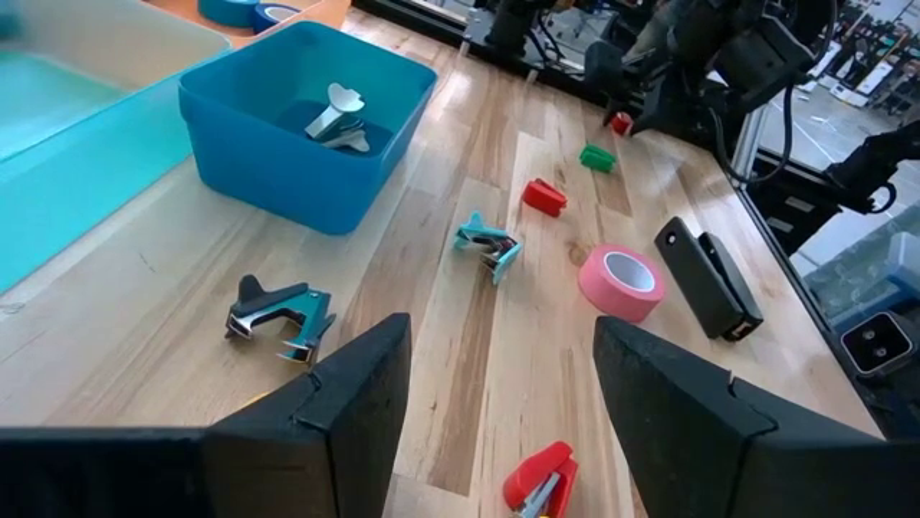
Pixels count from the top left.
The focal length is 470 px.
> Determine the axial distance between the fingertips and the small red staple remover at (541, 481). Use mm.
around 73 millimeters
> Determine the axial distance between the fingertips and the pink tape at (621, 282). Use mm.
around 221 millimeters
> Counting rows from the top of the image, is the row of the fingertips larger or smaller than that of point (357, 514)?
smaller
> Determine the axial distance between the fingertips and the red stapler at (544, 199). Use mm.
around 318 millimeters
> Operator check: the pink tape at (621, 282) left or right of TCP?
right
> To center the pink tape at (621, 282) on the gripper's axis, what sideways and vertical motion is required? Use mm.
106 millimeters right, 75 millimeters down
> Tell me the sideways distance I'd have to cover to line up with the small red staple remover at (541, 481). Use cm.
2.6 centimeters right
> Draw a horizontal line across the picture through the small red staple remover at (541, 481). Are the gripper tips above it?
yes
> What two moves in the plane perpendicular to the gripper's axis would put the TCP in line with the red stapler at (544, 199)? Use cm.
6.2 centimeters right, 3.4 centimeters down
